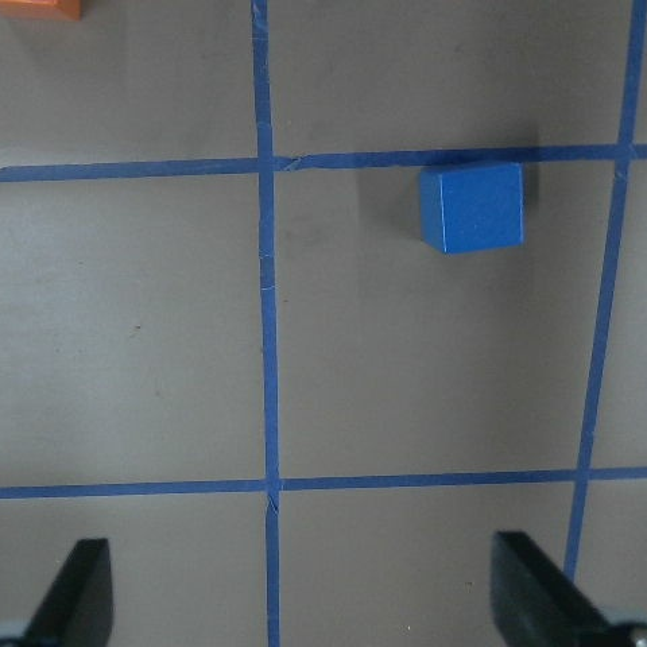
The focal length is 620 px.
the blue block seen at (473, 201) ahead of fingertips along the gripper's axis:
8.8 in.
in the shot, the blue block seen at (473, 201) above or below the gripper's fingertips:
Above.
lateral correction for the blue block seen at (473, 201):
Right.
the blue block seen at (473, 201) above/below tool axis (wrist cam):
4.4 in up.
